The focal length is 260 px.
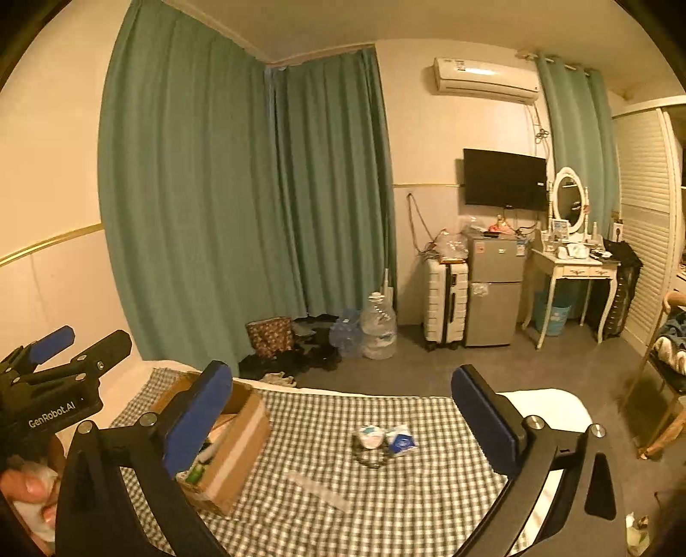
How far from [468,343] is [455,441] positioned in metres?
1.41

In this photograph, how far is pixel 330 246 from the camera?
215.6cm

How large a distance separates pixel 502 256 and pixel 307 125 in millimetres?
1762

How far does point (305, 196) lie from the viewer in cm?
206.1

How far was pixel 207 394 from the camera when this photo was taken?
0.08 m

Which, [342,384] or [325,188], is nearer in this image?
[342,384]

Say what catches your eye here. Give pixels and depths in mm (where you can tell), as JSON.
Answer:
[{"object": "white packet", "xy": [372, 436], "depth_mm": 479}, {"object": "blue-and-white packet", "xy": [402, 441], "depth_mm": 474}, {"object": "clear ruler", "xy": [320, 491]}, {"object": "dark cord", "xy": [372, 461]}]

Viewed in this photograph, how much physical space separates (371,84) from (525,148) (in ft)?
4.23

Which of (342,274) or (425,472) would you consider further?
(342,274)

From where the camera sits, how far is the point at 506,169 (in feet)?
4.93

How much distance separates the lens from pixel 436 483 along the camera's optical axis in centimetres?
38.0

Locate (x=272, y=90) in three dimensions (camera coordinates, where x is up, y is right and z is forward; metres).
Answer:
(1.670, -0.602, 1.728)

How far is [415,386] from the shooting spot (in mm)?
1460

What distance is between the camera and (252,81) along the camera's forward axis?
1466 millimetres

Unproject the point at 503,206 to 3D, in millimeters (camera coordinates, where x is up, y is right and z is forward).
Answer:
(591, 1165, 1606)

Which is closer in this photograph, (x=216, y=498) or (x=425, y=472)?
(x=216, y=498)

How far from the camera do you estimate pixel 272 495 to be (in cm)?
38.6

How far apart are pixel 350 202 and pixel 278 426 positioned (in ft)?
5.82
